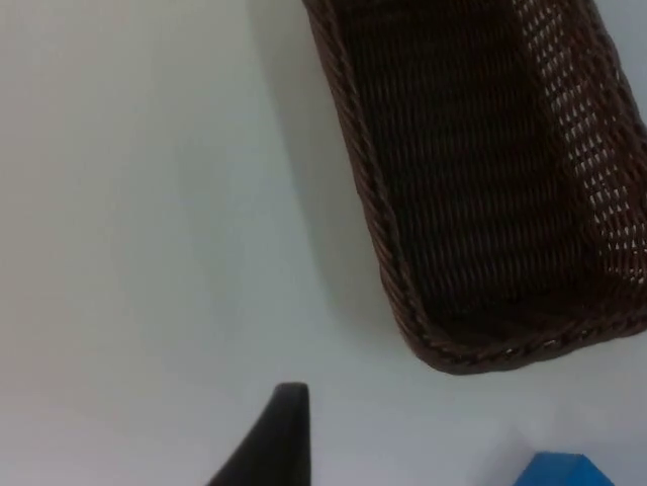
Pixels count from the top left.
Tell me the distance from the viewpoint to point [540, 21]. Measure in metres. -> 0.438 metres
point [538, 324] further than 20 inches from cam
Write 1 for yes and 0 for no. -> 0
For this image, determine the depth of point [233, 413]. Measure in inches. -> 14.1 inches
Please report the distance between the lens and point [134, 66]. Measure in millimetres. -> 410 millimetres
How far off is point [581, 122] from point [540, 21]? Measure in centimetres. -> 7.9 centimetres
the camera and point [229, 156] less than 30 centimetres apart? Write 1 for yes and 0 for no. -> 0
